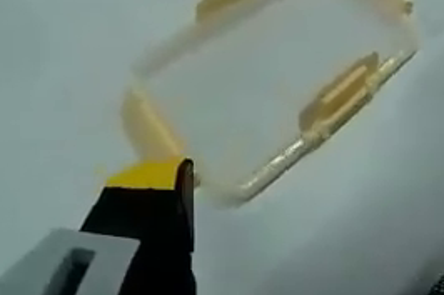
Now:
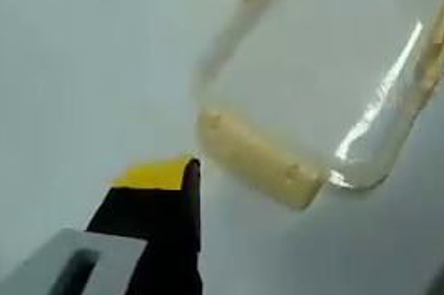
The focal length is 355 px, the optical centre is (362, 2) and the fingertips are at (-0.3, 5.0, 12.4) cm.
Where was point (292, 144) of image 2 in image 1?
[189, 145]
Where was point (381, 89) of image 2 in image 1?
[271, 126]
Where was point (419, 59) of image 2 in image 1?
[303, 111]
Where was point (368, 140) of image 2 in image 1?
[247, 163]
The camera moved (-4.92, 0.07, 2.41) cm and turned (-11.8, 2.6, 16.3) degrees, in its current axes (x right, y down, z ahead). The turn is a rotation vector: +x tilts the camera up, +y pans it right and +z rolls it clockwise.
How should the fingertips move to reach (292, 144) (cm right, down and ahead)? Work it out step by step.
Match in image 1: (189, 145)
Lens distortion: too large to triangulate
Depth ≈ 15.5 cm
Right of the camera ≈ -3.3 cm
Down from the camera ≈ 6.7 cm
Offset = (right, down, depth) - fingertips = (-3.3, 6.7, 15.5) - (-0.3, 5.0, 12.4) = (-3.0, 1.7, 3.1) cm
Between the fingers? no
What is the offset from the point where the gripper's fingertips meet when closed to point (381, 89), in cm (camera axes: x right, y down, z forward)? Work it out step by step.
Match in image 1: (271, 126)
Lens distortion: large, but it mostly cancels out here
Without the rotation = (271, 126) rotated by (11.8, -2.6, -16.3) degrees = (286, 72)
Disparity in x = 286 - 381 = -95 px
Pixels from centre = 286 - 362 = -76 px
Depth = (focal length × move right - pixels from centre × move ahead) / disparity = (355 × (-4.92) - (-76) × 2.41) / (-95) = (-1746.6 - (-183.16)) / (-95) = -1563.44 / (-95) = 16.5 cm
Right of the camera = (x - centre x) × depth / focal length = (381 - 362) × 16.5 / 355 = 0.9 cm
Down from the camera = (y - centre y) × depth / focal length = (89 - 2) × 16.5 / 355 = 4.0 cm
Offset = (right, down, depth) - fingertips = (0.9, 4.0, 16.5) - (-0.3, 5.0, 12.4) = (1.2, -1.0, 4.1) cm
Between the fingers? no
